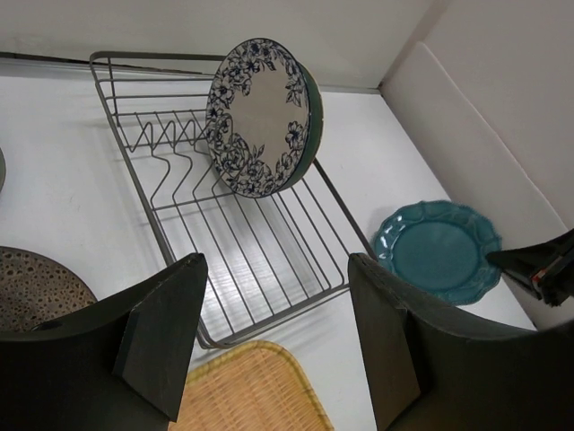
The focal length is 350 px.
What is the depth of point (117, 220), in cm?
45.6
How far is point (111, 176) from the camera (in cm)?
48.4
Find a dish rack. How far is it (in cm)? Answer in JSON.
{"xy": [233, 242], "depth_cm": 51.2}
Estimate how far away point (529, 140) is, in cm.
70.7
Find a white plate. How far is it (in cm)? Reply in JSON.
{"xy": [258, 116], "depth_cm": 48.9}
